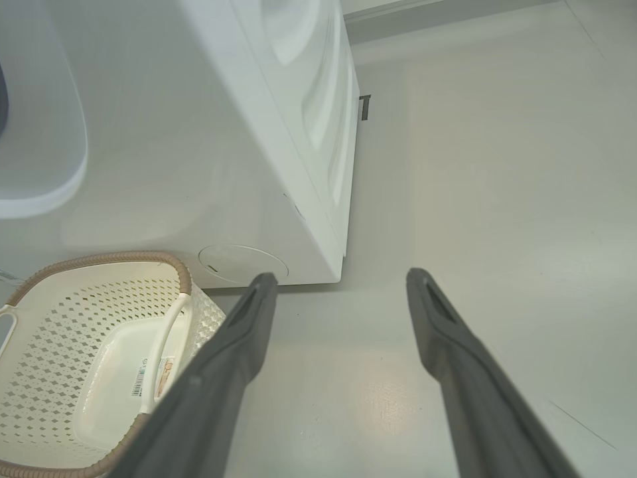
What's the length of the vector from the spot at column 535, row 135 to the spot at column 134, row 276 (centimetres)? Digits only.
60.3
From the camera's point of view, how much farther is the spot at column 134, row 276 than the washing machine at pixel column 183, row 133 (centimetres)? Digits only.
19.7
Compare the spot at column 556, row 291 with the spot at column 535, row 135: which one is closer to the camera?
spot at column 556, row 291
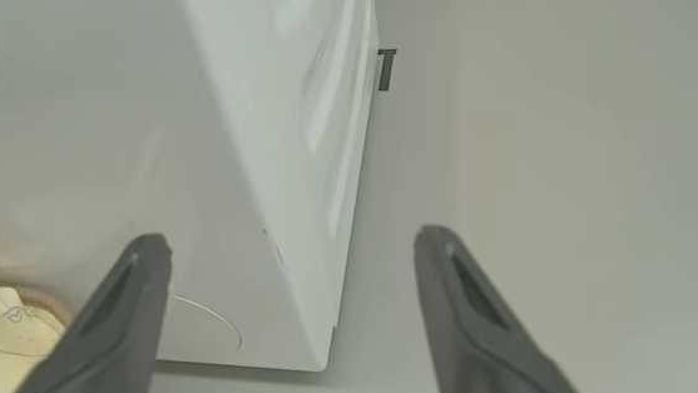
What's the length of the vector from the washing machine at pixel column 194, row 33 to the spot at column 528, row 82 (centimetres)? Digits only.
49.9
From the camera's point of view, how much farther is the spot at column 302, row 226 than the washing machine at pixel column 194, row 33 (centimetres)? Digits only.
15.1
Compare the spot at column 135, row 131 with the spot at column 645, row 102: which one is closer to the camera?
spot at column 135, row 131
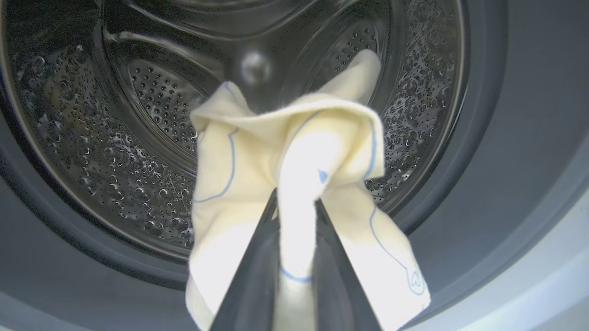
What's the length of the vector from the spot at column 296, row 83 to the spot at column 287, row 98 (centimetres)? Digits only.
3.0
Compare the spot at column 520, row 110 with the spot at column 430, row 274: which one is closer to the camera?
spot at column 520, row 110
